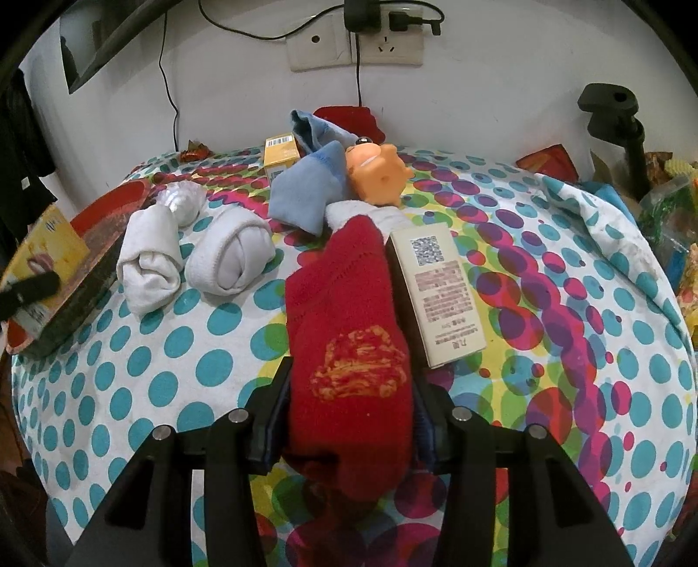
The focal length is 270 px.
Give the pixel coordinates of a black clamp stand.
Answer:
(614, 126)

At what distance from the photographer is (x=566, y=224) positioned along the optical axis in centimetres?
19.3

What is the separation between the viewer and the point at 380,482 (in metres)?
0.070

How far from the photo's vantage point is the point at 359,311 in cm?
9.3

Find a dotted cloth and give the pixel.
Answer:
[173,370]

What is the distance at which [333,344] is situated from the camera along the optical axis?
0.090m

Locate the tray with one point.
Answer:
[109, 199]

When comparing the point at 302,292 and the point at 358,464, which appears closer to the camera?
the point at 358,464

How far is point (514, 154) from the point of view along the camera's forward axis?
263mm

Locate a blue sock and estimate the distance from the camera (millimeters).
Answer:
(304, 191), 173 millimeters

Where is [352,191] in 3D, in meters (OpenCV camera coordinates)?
(0.004, -0.079, 0.194)

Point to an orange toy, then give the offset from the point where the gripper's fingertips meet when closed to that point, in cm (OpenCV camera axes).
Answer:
(378, 175), offset (2.1, -12.6, 5.5)

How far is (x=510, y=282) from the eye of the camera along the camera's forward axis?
0.155 m

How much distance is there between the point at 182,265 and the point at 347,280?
0.152 meters

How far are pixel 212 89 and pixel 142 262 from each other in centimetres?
34.5

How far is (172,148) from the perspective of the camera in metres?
0.401

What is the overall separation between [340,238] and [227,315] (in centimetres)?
9.2

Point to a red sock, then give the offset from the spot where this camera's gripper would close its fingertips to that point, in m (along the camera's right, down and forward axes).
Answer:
[349,330], offset (-0.001, -0.025, -0.039)

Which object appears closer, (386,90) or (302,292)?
(302,292)

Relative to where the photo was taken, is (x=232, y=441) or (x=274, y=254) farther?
(x=274, y=254)

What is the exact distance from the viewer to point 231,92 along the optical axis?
0.296 meters

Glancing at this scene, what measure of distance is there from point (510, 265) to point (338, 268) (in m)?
0.130

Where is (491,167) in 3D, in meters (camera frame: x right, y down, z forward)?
(0.175, -0.156, 0.266)
